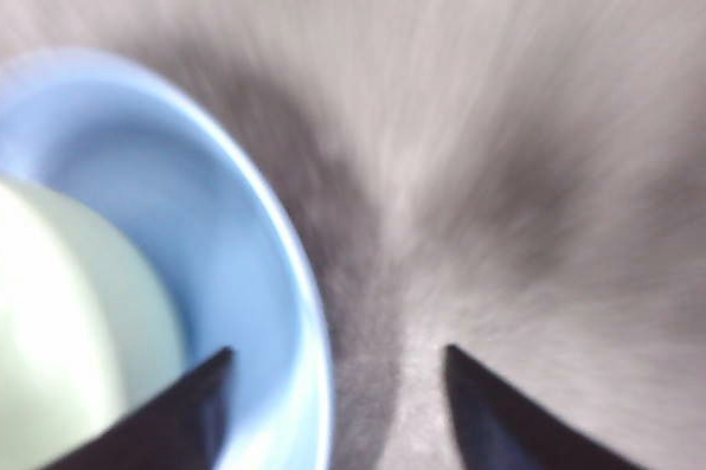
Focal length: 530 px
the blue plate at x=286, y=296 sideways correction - 16 millimeters to the left
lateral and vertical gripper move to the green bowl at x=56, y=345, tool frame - 93 millimeters to the left, then 26 millimeters down
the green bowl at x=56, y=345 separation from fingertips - 108 millimeters
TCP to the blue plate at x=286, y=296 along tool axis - 43 millimeters
